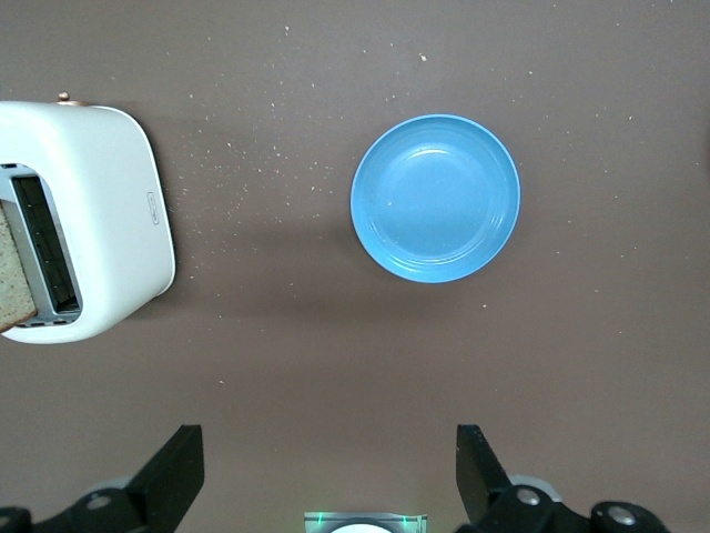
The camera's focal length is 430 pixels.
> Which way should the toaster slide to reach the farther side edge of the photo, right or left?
right
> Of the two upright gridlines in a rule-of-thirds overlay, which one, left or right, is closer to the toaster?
left
